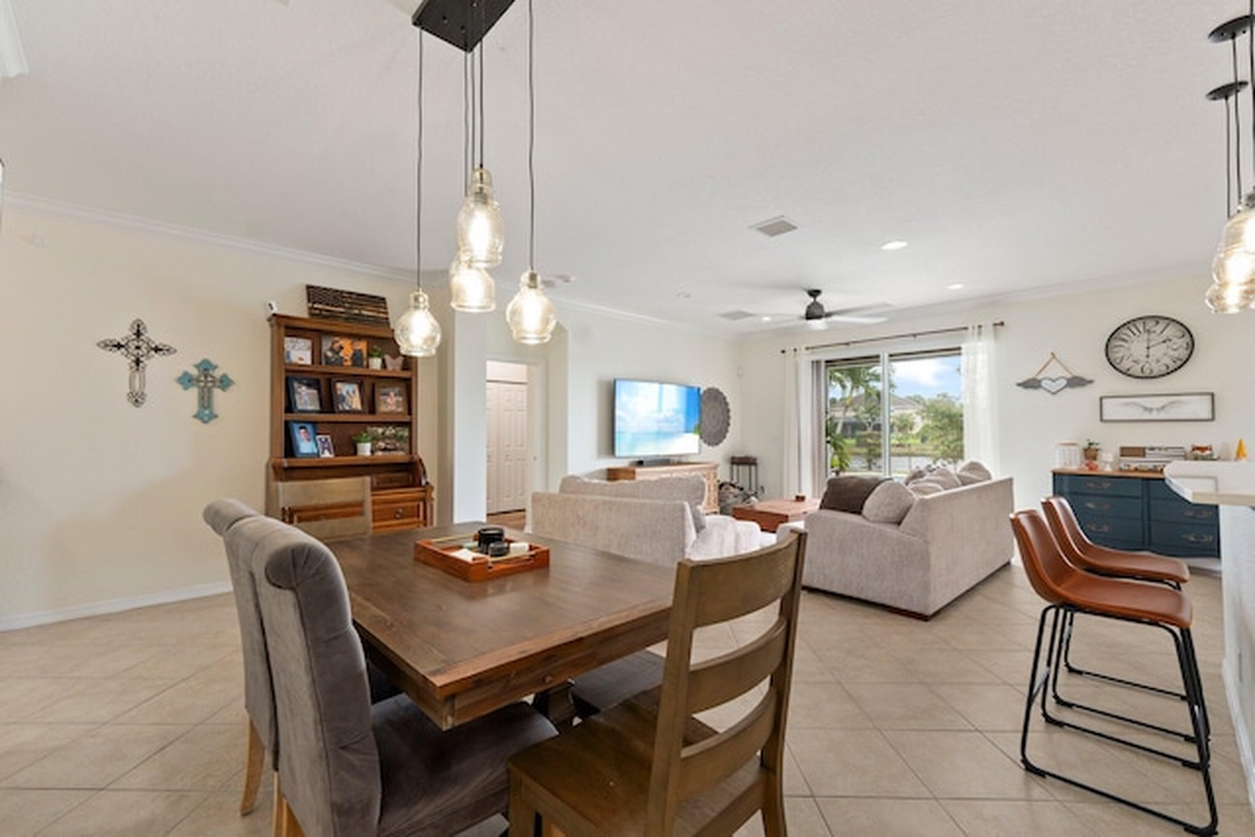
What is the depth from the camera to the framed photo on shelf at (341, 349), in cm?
421.9
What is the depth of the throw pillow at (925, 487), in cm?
375.8
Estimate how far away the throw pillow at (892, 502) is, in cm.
344.5
